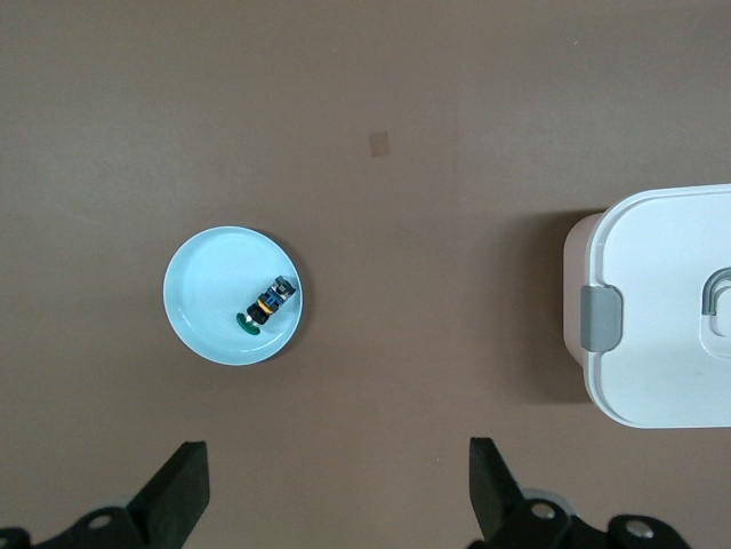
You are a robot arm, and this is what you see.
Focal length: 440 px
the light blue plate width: 18 cm
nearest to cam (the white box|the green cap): The white box
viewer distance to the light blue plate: 60 cm
